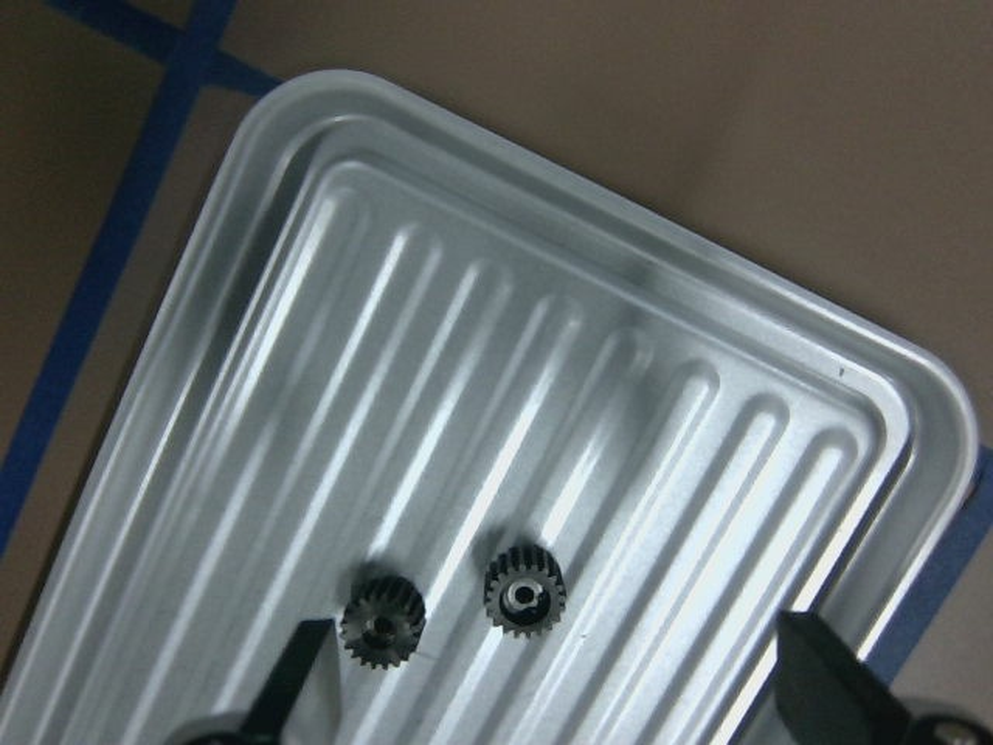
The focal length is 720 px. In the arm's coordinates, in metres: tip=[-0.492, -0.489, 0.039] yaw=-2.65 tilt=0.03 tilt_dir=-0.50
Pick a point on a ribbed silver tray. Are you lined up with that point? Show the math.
Ribbed silver tray: at (652, 278)
Where the gripper would land: (546, 578)
Offset right in the picture ≈ 0.029 m
Offset up in the picture ≈ 0.079 m
Picture right, in the arm's axes = (cos(yaw), sin(yaw)) = (cos(-2.65), sin(-2.65)) = (-0.882, -0.472)
Picture up, in the arm's axes = (-sin(yaw), cos(yaw)) = (0.472, -0.882)
Move = offset right * picture right + offset up * picture up = 0.029 * (-0.882, -0.472) + 0.079 * (0.472, -0.882) = (0.012, -0.083) m
Target = tip + move = (-0.492, -0.489) + (0.012, -0.083) = (-0.480, -0.572) m
Length of the move = sqrt(0.012^2 + (-0.083)^2) = 0.084 m
Lined up (within 0.02 m)? 0.084 >= 0.02, so no
